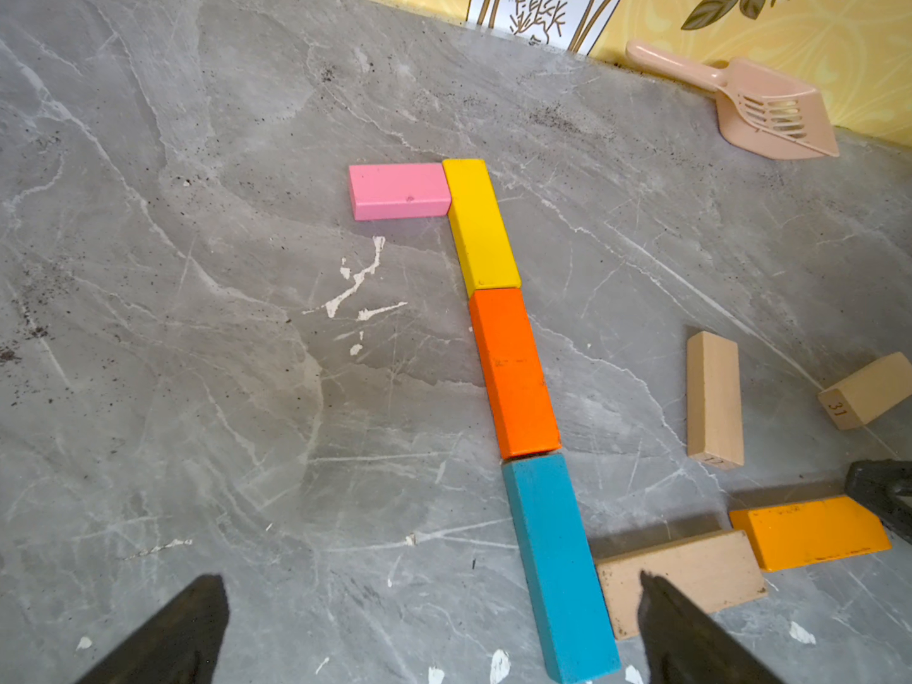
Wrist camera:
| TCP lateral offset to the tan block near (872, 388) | 0.291 m right |
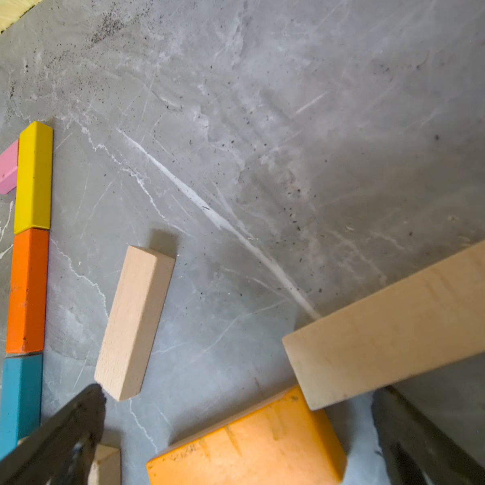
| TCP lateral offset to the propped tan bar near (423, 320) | 0.058 m right |
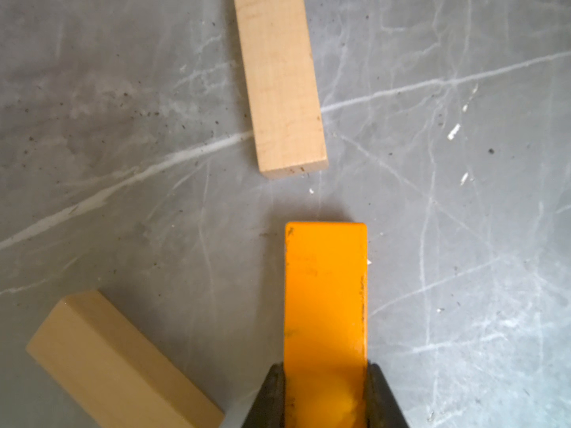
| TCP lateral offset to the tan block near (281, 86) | 0.013 m left |
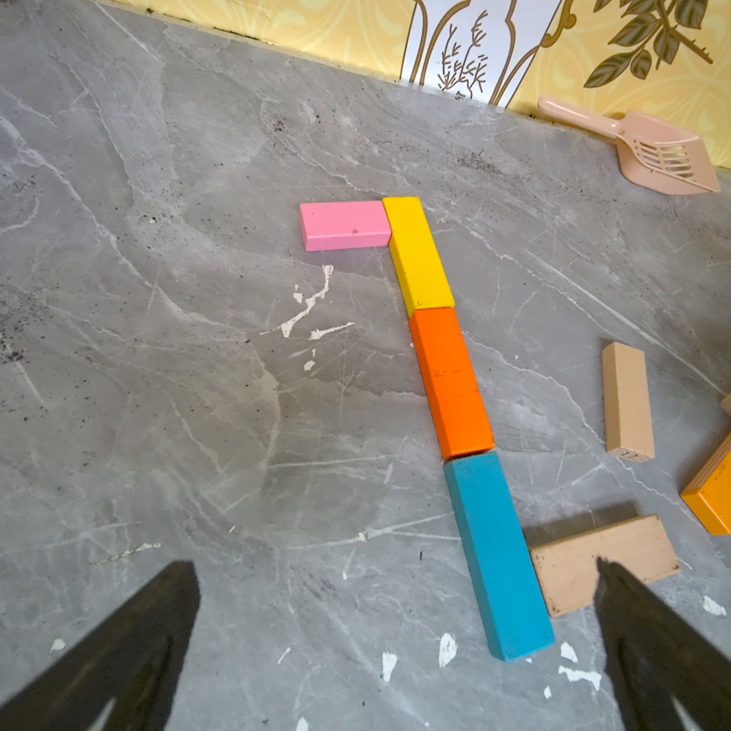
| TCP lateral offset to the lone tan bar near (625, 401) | 0.158 m right |
